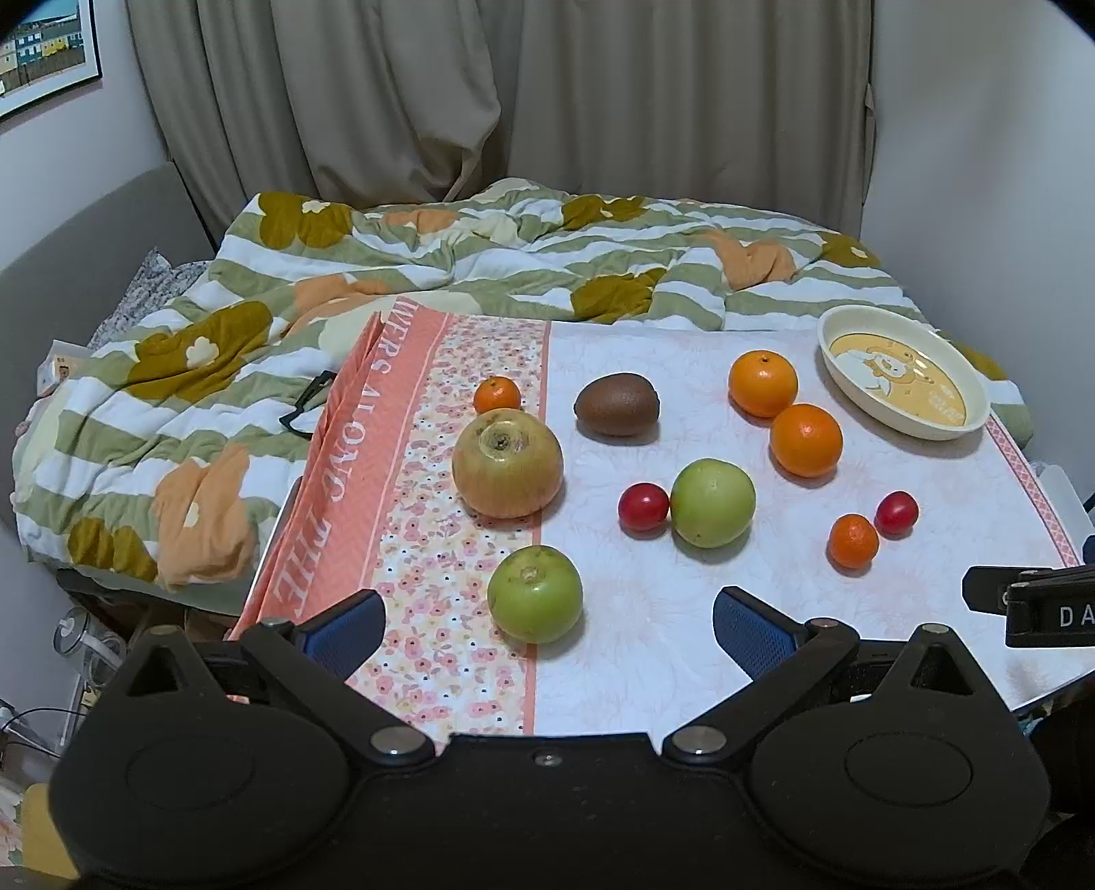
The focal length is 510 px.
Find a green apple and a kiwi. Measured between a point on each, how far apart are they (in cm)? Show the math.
Green apple: pixel (712, 502), depth ≈ 29.2 cm
Kiwi: pixel (617, 403), depth ≈ 36.9 cm
Offset in the image plane ≈ 8.3 cm
Depth offset = 36.9 - 29.2 = 7.7 cm
Distance = √(offset in the image plane² + depth offset²) = √(8.3² + 7.7²) = 11.3 cm
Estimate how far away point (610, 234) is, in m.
1.085
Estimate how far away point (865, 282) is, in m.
0.918
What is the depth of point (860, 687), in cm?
8.5
